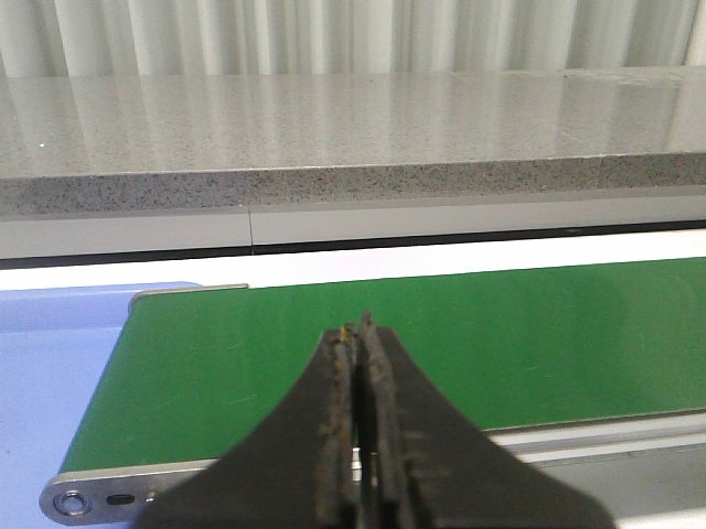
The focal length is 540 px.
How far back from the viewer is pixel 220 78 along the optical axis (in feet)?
3.337

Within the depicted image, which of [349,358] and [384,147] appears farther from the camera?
[384,147]

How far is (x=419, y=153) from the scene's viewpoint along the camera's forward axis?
58.6 centimetres

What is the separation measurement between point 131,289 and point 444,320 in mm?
265

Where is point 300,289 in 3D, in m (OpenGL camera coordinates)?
(-0.037, -0.034, -0.376)

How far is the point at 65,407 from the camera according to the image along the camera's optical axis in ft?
1.206

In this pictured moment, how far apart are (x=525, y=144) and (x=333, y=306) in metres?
0.362

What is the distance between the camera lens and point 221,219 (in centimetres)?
56.1

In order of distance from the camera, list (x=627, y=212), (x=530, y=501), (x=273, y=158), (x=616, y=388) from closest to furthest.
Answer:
(x=530, y=501), (x=616, y=388), (x=273, y=158), (x=627, y=212)

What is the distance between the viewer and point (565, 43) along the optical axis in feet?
3.626

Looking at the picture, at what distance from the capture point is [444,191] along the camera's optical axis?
568 millimetres

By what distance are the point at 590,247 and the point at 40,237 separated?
57.0 cm

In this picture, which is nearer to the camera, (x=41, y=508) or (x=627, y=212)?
(x=41, y=508)

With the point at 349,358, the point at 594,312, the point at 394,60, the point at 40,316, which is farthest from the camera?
the point at 394,60

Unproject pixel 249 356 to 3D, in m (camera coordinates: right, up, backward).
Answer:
(-0.060, -0.067, -0.311)

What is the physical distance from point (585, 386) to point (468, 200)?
1.038ft

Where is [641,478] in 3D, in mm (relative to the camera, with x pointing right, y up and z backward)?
(149, -124, -283)

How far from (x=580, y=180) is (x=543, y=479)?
1.883ft

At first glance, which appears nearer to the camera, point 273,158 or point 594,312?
point 594,312

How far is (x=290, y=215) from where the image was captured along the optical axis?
569mm

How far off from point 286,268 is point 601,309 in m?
0.303

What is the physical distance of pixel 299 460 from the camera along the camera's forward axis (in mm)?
68

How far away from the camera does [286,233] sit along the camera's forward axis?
0.579 meters
